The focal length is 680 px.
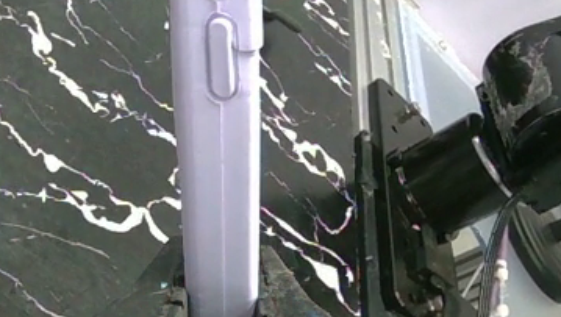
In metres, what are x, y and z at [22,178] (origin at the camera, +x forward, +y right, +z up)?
(0.227, -0.089, -0.007)

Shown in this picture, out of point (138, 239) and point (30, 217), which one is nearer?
point (30, 217)

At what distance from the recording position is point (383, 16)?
0.61 meters

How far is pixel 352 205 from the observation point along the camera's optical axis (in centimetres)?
39.5

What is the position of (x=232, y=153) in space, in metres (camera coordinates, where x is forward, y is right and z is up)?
(0.092, -0.007, 0.001)

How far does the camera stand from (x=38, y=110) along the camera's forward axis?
24.9 centimetres

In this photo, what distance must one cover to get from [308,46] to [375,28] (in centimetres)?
14.3

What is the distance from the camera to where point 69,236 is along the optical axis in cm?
23.1

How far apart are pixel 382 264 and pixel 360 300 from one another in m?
0.04

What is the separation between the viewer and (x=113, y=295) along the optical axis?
0.23 meters

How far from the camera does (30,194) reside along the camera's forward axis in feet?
0.74

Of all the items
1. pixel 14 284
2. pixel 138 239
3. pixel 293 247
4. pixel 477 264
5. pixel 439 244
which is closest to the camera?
pixel 14 284

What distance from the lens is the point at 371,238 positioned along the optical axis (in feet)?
1.28

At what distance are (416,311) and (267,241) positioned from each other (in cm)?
11.1

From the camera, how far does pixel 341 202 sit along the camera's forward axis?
388mm

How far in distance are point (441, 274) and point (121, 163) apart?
0.736 feet

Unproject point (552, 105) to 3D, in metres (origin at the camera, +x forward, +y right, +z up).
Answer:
(0.359, 0.140, 0.027)

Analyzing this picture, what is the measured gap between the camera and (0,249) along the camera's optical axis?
20.7 cm

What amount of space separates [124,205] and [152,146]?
3.9 centimetres

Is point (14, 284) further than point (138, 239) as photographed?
No

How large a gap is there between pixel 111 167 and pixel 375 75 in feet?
1.02

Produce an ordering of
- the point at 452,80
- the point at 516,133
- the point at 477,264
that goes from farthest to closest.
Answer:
the point at 452,80, the point at 477,264, the point at 516,133

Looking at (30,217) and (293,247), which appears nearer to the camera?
(30,217)
